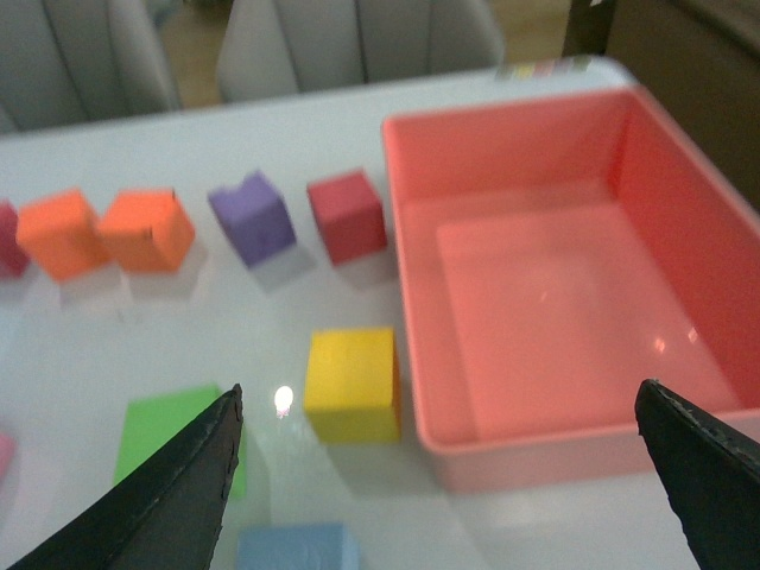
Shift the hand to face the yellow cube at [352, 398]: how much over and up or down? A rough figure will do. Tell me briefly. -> Shift 1 inch left and 6 inches down.
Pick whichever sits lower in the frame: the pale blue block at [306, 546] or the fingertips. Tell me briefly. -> In the frame, the pale blue block at [306, 546] appears lower than the fingertips.
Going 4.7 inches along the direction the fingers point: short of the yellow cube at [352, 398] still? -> yes
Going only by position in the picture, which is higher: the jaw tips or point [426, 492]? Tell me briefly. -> The jaw tips are higher in the picture.
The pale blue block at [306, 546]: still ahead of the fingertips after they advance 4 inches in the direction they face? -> no
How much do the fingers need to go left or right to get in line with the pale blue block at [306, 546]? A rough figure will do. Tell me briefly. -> For the pale blue block at [306, 546]: 2 inches left.
